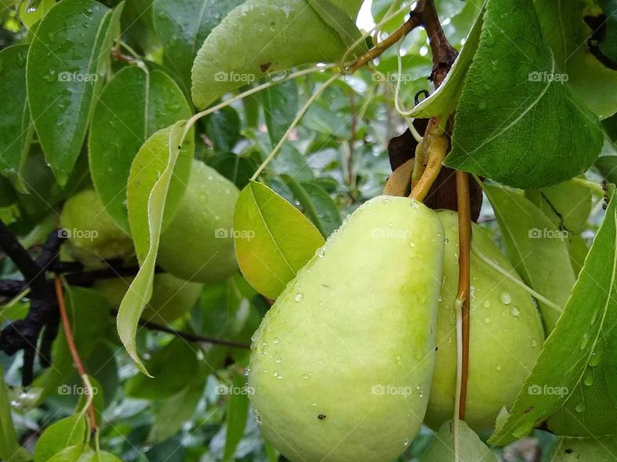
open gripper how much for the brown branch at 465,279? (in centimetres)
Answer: Approximately 0.4 cm.
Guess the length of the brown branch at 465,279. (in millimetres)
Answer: I make the brown branch at 465,279 about 85 mm.
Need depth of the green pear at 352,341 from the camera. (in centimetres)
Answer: Roughly 29.5 cm from the viewpoint.
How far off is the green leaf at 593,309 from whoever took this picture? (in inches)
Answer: About 11.3 in.
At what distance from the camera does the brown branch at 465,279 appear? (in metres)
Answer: Roughly 0.324 m from the viewpoint.
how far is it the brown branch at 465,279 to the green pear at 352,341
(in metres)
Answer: It's about 0.052 m.
